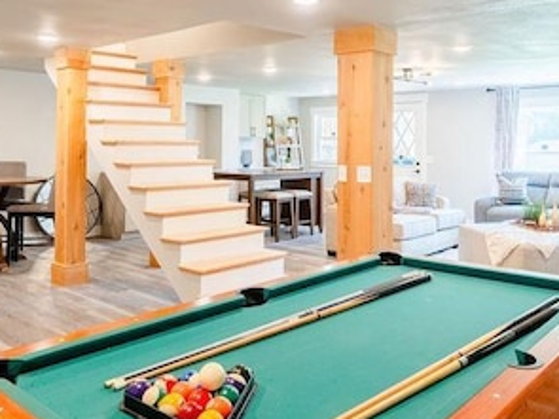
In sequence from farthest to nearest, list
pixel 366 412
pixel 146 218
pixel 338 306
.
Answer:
1. pixel 146 218
2. pixel 338 306
3. pixel 366 412

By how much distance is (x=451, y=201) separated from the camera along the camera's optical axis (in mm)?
9155

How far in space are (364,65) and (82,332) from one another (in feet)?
9.31

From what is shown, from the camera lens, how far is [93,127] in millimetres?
5177

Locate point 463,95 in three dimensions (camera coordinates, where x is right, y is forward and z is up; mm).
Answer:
(2895, 8875, 1790)

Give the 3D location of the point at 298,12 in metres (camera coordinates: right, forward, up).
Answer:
(0.12, 3.53, 1.24)

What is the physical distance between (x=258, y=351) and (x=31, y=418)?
25.8 inches

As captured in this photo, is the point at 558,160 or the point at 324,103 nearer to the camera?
the point at 558,160

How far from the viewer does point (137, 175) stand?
15.3 ft

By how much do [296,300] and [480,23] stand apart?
2.75 meters

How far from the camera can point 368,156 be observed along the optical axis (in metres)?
3.96

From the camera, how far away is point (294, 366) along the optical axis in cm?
158

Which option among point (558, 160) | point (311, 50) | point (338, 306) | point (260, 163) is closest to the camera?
point (338, 306)

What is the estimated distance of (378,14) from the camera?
3561 mm

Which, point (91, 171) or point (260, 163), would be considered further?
point (260, 163)

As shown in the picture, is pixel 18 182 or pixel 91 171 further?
pixel 91 171

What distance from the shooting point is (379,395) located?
1355 mm

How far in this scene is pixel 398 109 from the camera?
9654 millimetres

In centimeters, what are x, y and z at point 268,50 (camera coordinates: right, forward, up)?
(-11, 540, 152)

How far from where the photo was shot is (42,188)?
7.41 meters

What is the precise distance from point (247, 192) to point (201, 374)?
21.4 feet

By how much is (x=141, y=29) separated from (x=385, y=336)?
11.0 ft

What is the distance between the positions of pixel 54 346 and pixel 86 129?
4.03m
